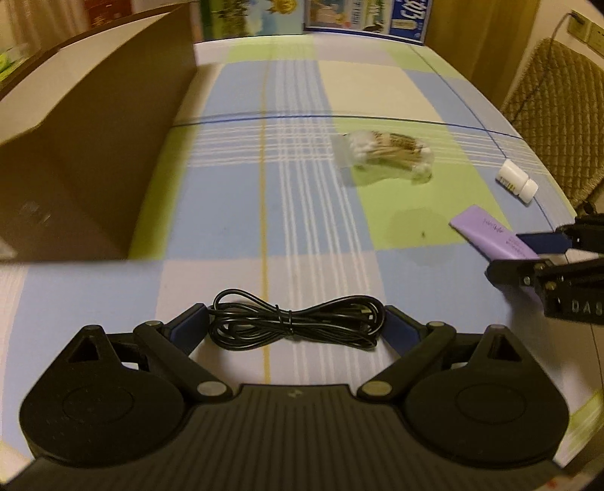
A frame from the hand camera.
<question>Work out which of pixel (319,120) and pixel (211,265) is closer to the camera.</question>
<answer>Pixel (211,265)</answer>
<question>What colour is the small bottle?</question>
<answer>The small bottle is white.</answer>
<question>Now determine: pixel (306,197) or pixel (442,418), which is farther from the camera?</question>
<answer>Pixel (306,197)</answer>
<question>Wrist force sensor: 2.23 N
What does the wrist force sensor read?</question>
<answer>2.23 N</answer>
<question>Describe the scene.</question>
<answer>A gripper with black jaws is at a coiled black cable above a table with a checked cloth in blue, green and cream. Further back are a clear plastic packet, a small white bottle and a purple item held by another gripper at the right. A large brown box stands on the left.</answer>
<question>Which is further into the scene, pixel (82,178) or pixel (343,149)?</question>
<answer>Pixel (343,149)</answer>
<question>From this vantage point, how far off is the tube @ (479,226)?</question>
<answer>~18.6 cm</answer>
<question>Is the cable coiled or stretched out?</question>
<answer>The cable is coiled into a bundle.</answer>
